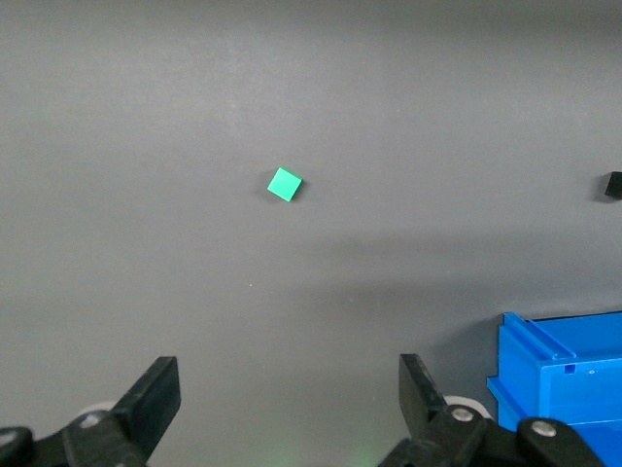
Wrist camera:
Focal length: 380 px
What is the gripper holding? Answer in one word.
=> Nothing
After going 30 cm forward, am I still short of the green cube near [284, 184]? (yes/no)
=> Yes.
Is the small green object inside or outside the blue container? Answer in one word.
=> Outside
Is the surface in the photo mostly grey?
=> Yes, the surface is mostly grey.
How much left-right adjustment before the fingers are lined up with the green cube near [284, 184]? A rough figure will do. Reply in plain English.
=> Around 3 cm left.
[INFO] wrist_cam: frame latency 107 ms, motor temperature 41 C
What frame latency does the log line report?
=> 107 ms
